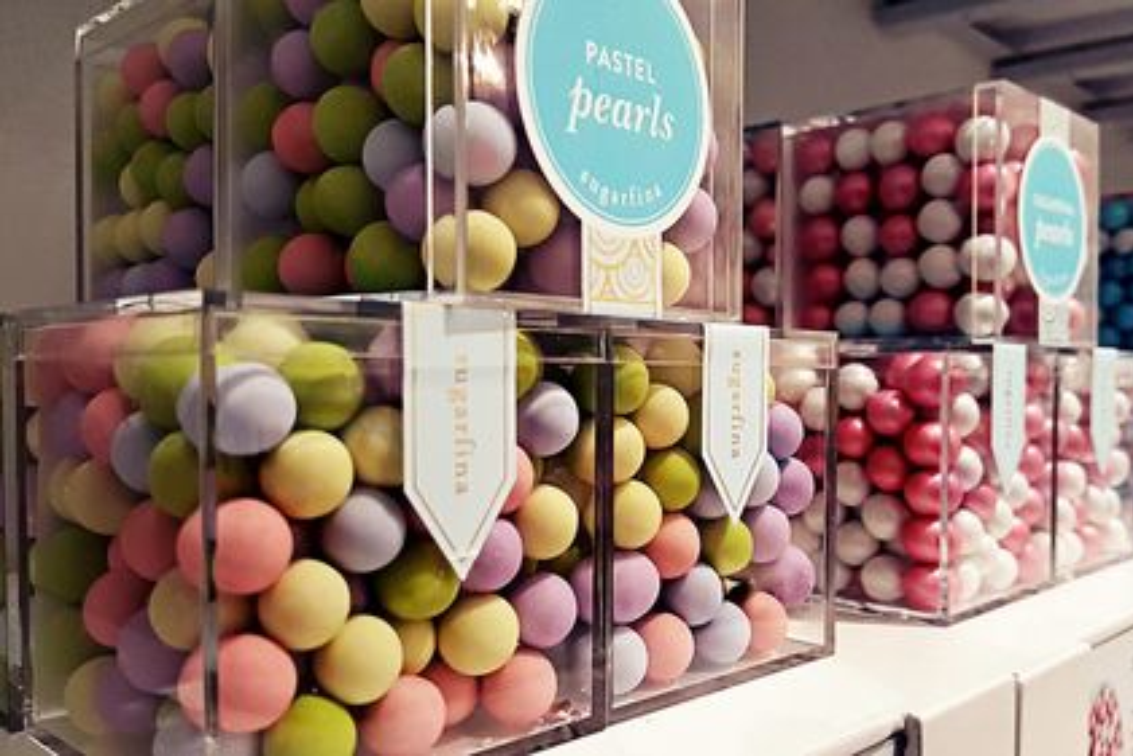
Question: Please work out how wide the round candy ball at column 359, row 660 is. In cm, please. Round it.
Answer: About 1 centimeter

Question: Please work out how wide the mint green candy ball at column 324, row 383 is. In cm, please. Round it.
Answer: About 1 centimeter

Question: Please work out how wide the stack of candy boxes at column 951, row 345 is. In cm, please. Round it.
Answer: About 6 centimeters

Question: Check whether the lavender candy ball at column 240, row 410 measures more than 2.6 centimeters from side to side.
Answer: No

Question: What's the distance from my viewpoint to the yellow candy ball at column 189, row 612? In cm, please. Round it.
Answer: About 22 centimeters

